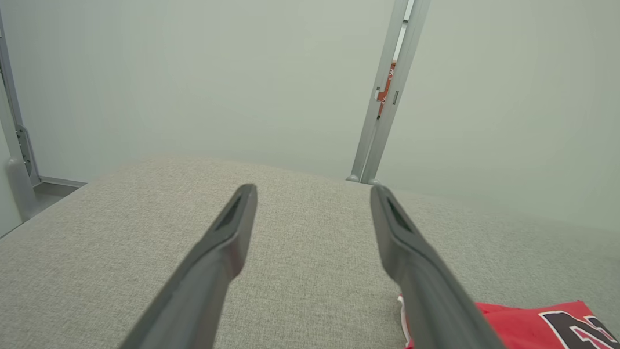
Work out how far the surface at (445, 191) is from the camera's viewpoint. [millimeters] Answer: 876 millimeters
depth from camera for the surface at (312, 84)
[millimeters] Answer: 755 millimeters
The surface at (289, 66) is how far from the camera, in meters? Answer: 0.736 meters
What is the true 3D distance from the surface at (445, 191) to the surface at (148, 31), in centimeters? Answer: 94.0 centimeters
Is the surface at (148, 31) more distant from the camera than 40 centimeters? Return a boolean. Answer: true
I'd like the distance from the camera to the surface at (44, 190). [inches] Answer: 33.8 inches
